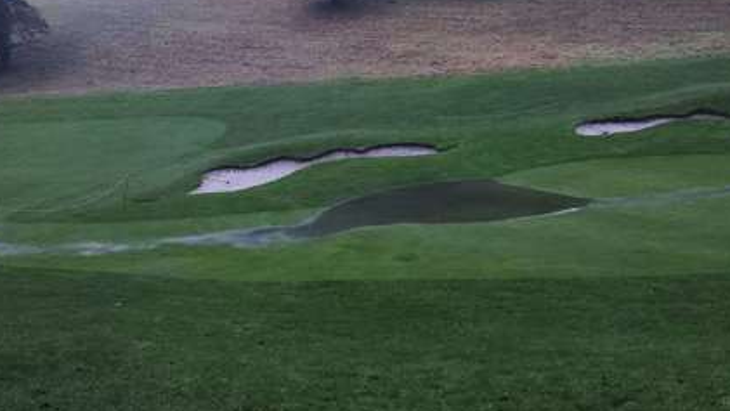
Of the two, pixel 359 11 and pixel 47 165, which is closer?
pixel 47 165

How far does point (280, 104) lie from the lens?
5116 centimetres

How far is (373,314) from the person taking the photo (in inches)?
775

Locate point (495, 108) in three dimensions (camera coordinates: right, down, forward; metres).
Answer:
(6.07, -4.53, 46.09)

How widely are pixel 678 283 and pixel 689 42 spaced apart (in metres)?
36.9

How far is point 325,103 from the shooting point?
1986 inches

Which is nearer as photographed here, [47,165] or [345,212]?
[345,212]

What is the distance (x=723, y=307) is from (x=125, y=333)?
11420 mm

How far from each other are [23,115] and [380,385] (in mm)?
43970

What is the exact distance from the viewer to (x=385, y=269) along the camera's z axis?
893 inches

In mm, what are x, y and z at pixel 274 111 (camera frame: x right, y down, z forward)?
(-4502, -4693, 50021)

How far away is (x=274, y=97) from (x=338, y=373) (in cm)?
3723

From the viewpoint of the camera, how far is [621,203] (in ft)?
91.5

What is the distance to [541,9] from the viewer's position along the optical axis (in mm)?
66033

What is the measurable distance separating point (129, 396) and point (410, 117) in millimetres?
31633

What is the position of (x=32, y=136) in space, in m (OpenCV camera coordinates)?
(-16.27, -3.41, 49.61)

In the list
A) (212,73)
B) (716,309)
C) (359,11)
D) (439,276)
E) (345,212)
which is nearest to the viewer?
(716,309)

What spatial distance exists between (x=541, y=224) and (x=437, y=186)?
8562mm

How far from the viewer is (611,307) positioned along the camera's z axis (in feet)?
61.7

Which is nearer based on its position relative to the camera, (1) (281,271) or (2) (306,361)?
(2) (306,361)

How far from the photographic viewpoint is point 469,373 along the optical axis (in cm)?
1619

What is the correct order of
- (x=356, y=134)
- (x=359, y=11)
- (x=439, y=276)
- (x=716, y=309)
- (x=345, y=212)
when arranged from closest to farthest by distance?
(x=716, y=309)
(x=439, y=276)
(x=345, y=212)
(x=356, y=134)
(x=359, y=11)

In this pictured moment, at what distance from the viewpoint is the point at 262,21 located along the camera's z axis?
74.4m
